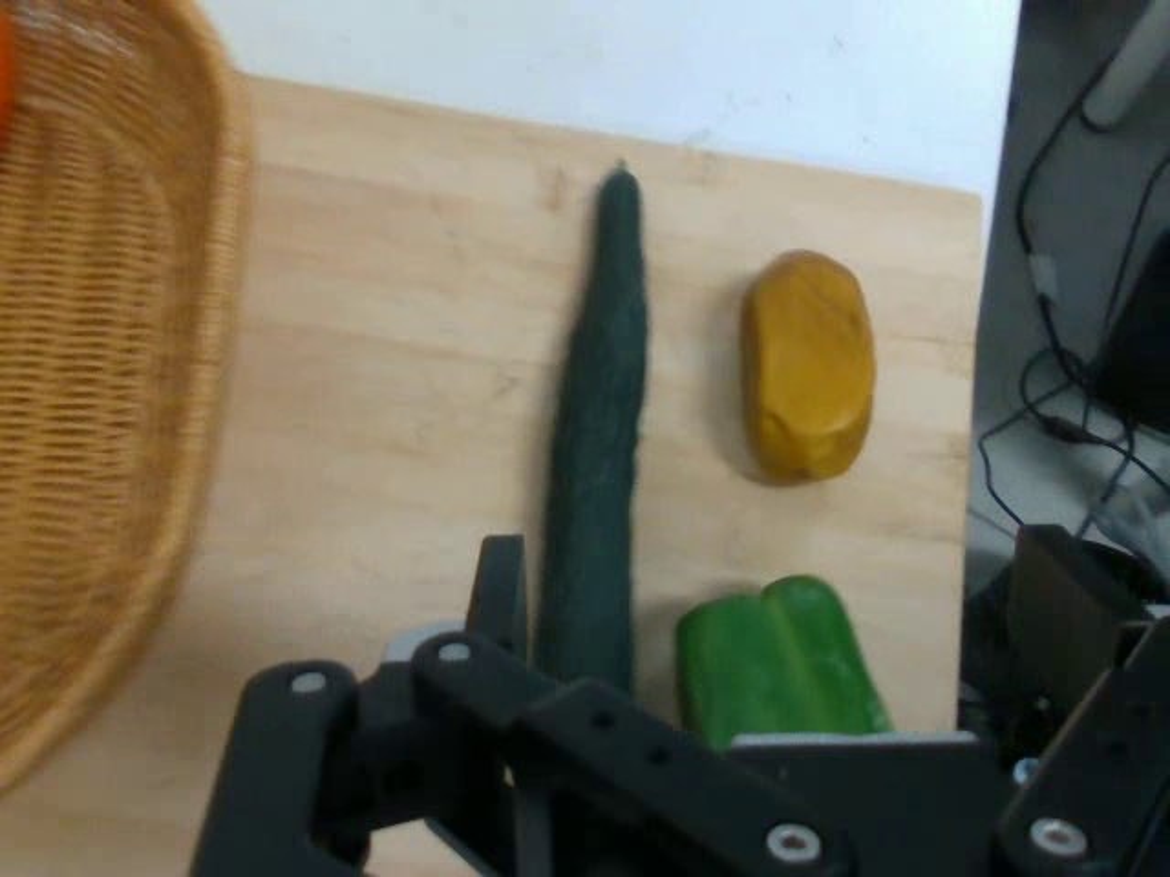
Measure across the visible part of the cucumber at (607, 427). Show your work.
Actual size ≈ 3.3 cm
Edge pixels: (553, 426), (639, 429)
Size in the image = √((639 - 553)² + (429 - 426)²) = 86 px
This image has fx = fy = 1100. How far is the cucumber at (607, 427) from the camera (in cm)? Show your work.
Depth = focal length × actual size / size in the image = 1100 × 3.3 / 86 = 42.2 cm
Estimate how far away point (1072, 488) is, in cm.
110.2
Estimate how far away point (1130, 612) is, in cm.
14.6
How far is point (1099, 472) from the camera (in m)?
1.111
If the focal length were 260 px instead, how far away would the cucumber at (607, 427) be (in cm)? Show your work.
Depth = focal length × actual size / size in the image = 260 × 3.3 / 86 = 10.0 cm
